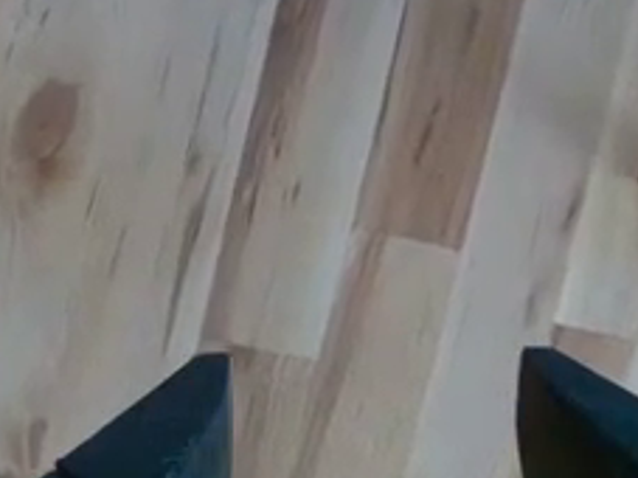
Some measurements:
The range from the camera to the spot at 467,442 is 34.8 cm.
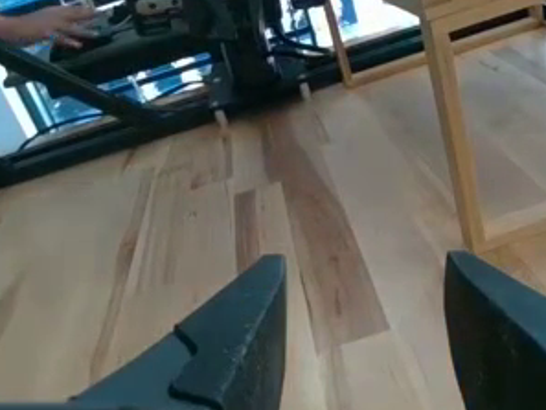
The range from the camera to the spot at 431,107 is 58.1 cm.
